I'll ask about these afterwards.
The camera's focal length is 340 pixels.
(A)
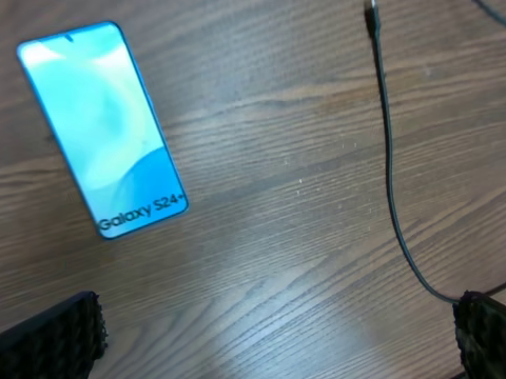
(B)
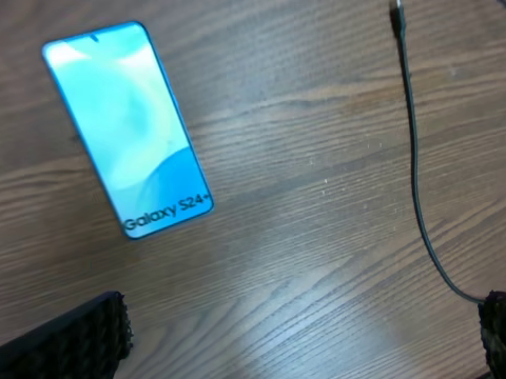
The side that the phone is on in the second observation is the left.
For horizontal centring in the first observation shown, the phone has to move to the right.
